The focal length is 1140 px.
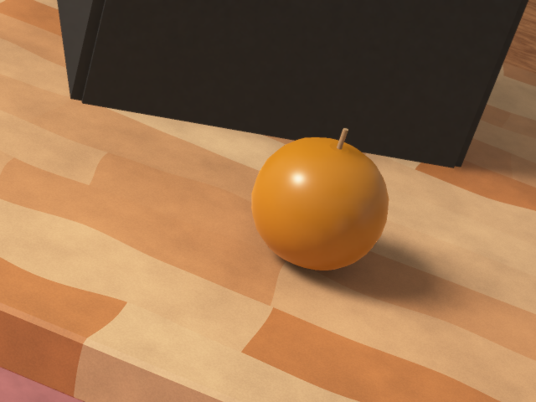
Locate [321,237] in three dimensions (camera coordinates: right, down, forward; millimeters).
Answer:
(24, 17, 523)

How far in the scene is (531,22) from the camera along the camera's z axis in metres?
2.867

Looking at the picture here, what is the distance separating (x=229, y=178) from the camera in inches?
24.33

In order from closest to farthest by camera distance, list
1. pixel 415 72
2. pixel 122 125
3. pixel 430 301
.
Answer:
pixel 430 301 < pixel 122 125 < pixel 415 72

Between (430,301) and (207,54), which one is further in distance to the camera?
(207,54)

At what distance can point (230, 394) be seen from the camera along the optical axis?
450mm

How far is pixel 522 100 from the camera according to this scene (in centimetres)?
88.7

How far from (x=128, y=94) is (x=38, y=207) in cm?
13.7

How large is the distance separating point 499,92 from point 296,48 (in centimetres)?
28.0

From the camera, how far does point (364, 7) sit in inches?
25.80

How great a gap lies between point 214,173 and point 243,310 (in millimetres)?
130

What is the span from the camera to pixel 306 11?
2.129 ft

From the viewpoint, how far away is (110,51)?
63.7cm

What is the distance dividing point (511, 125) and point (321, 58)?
0.219 meters

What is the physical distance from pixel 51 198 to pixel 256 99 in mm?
169

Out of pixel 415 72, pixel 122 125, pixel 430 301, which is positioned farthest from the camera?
pixel 415 72

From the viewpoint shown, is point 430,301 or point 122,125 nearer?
point 430,301

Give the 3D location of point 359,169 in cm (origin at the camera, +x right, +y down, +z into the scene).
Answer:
(4.3, -1.5, 53.1)

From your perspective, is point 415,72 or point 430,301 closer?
point 430,301

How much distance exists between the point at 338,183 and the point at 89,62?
7.55 inches

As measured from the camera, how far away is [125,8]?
2.054 ft

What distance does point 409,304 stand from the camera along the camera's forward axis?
21.80 inches

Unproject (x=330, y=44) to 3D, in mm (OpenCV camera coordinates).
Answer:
(36, -91, 662)
